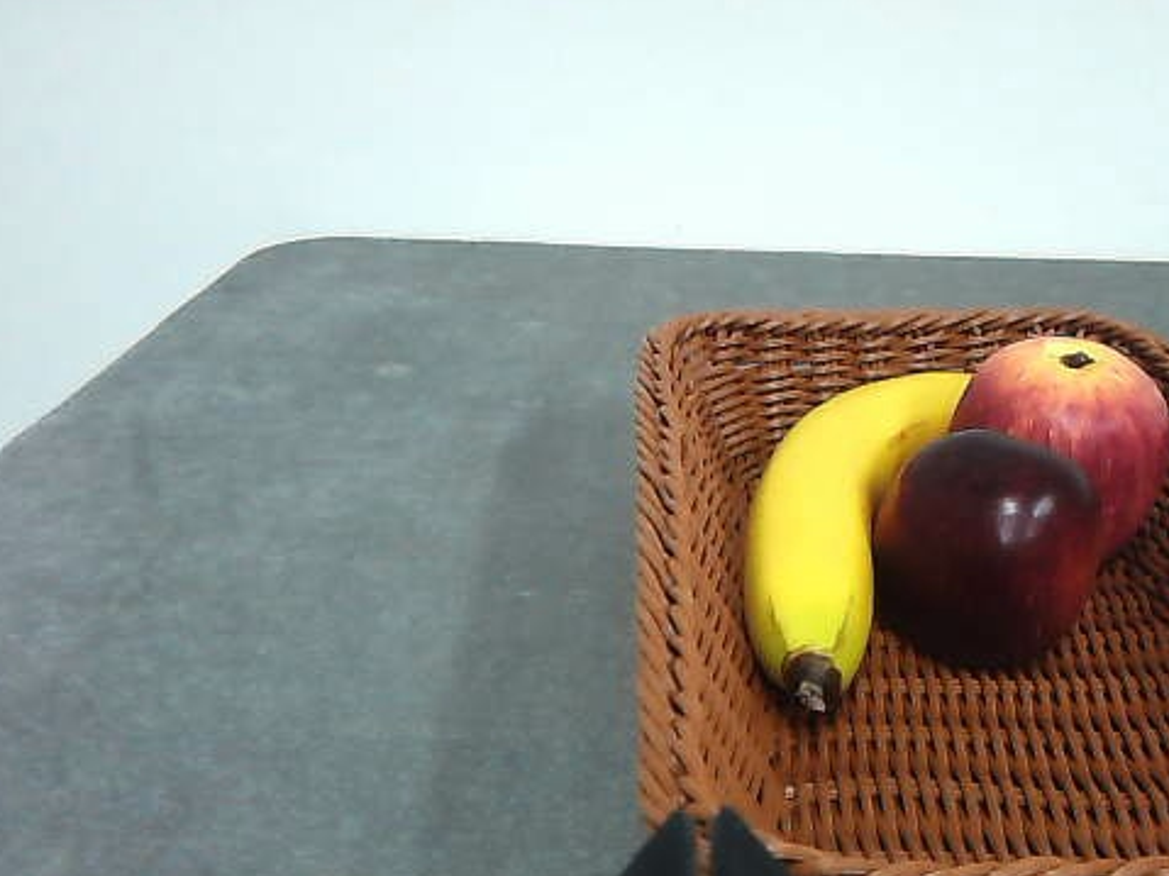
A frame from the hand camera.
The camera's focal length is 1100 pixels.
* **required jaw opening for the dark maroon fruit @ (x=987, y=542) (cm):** 6.1
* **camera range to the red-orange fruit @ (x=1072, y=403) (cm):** 34.0
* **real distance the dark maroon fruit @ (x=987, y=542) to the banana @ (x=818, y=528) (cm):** 4.7
